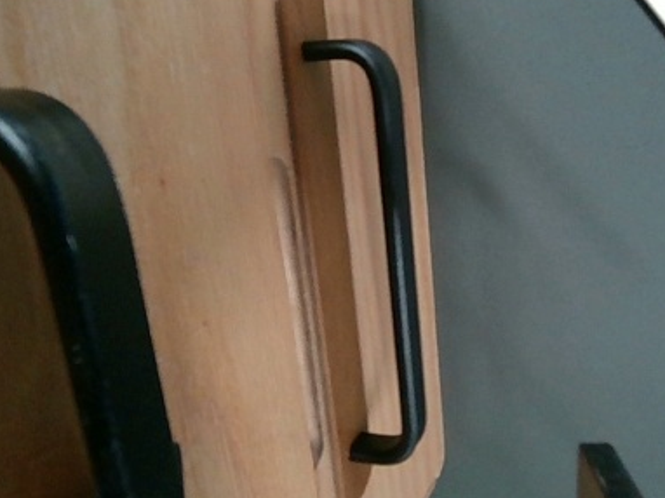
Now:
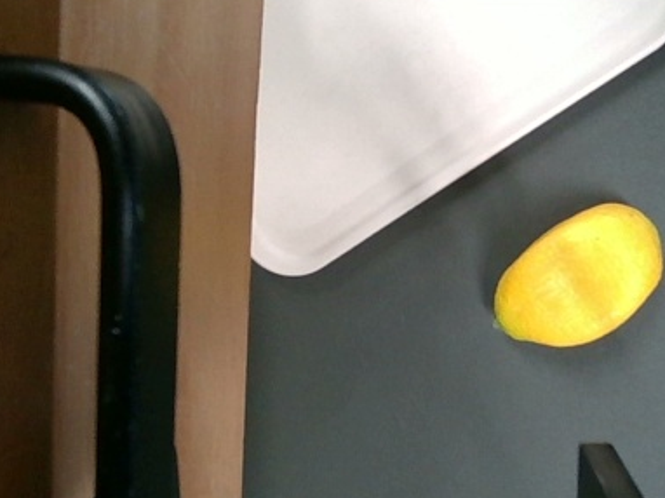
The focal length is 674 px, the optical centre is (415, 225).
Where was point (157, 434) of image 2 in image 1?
on the gripper
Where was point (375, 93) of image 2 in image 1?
out of view
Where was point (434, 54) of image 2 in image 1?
out of view
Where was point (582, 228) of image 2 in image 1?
out of view
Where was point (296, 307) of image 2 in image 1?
out of view
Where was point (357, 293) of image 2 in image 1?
out of view
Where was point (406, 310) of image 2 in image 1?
out of view
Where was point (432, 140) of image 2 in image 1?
out of view
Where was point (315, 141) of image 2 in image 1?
out of view
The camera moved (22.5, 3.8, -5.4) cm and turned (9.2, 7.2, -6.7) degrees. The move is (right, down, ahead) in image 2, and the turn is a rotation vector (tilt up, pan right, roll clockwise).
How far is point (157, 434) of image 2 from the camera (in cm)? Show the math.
Same point in image 1: it moves with the camera, so can't triangulate
Estimated depth ≈ 10.6 cm
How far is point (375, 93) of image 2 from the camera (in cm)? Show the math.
Same point in image 1: out of view, so can't triangulate
Estimated depth ≈ 36.1 cm
